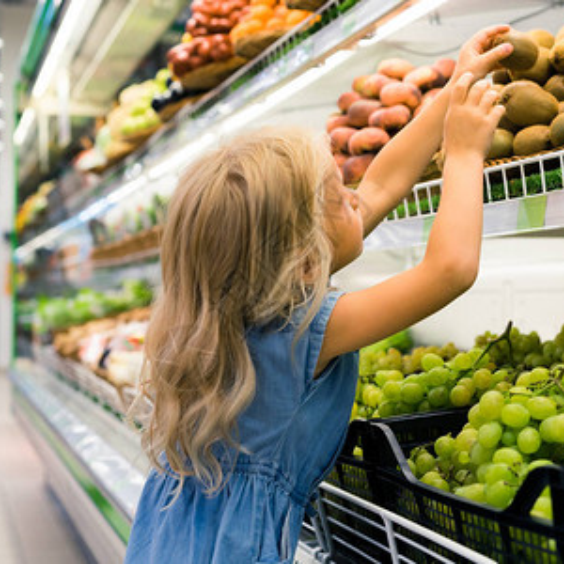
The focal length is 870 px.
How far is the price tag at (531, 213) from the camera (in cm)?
122.3
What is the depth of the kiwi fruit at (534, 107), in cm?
134.2
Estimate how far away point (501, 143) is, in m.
1.361
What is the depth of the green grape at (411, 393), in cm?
138.0
